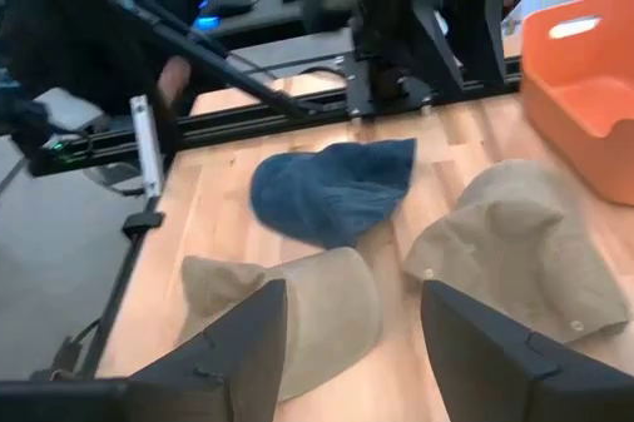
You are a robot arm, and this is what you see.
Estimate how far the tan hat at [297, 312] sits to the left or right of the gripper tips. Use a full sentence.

The lateral shift required before the jaws line up with the tan hat at [297, 312] is 3 cm to the left.

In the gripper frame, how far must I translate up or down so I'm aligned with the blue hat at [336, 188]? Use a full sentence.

The gripper's vertical error to the blue hat at [336, 188], expressed in its own frame, is 7 cm down.

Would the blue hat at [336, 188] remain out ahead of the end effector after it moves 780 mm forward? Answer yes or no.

No.

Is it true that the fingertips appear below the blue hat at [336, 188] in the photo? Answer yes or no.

Yes.

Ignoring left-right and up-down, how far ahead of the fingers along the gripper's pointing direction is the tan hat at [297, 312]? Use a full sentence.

Ignoring sideways offset, the tan hat at [297, 312] is ahead of the fingertips along the approach axis by 23 cm.

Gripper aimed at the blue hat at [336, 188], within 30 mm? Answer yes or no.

No.

